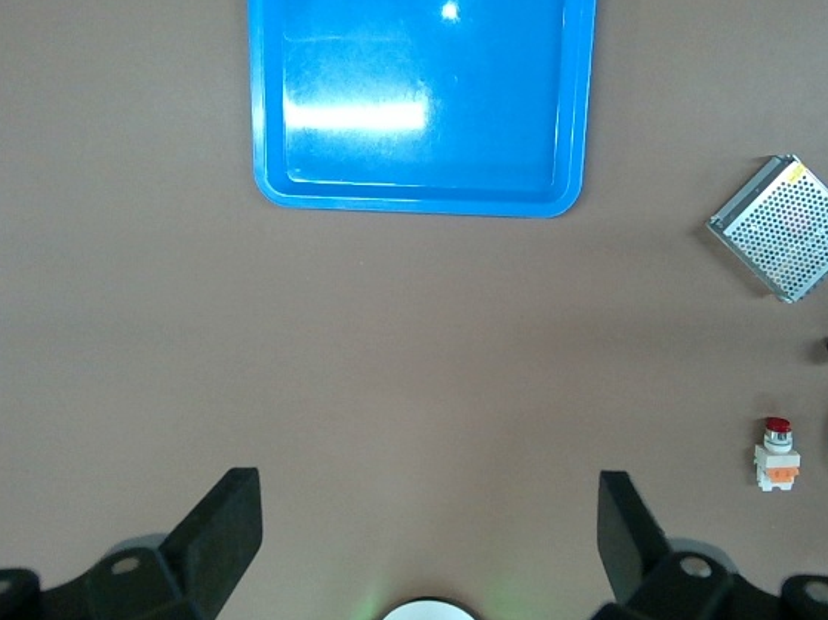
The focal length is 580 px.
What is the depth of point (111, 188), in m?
0.619
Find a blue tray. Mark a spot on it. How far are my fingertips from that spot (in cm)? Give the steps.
Where the fingertips would meet: pixel (429, 502), depth ≈ 16.4 cm
Blue tray: pixel (422, 56), depth ≈ 58.1 cm
Forward = object depth - fingertip depth = 58.1 - 16.4 = 41.7 cm
Right of the fingertips ≈ -3.3 cm
Down from the fingertips ≈ -29.5 cm
Distance = √(forward² + right² + down²) = √(41.7² + (-3.3)² + (-29.5)²) = 51.2 cm
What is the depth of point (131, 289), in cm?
64.3
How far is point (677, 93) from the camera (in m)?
0.582
